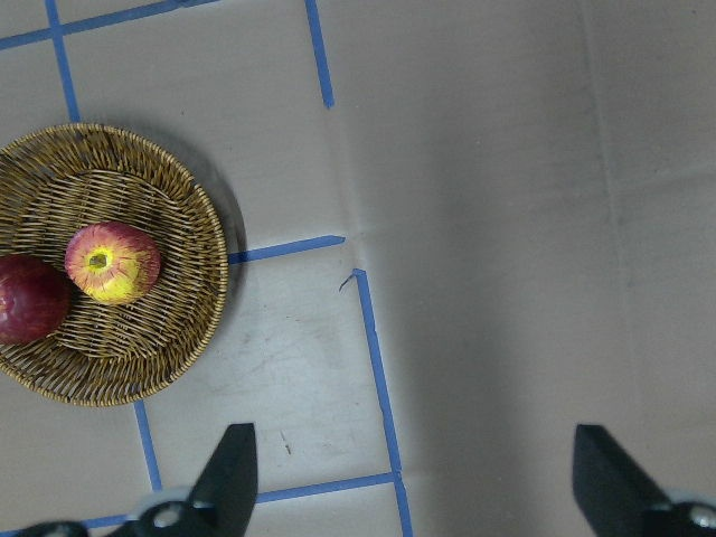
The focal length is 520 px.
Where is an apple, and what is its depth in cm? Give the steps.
Location: (113, 262)
Opposite edges: (94, 297), (129, 226)
Size in pixels = √((129 - 94)² + (297 - 226)²) = 79 px
Real size ≈ 6.7 cm
Distance = focal length · real size / size in pixels = 520 · 6.7 / 79 = 44.1 cm
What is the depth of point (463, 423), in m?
0.504
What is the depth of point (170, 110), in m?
0.475
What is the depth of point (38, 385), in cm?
47.5
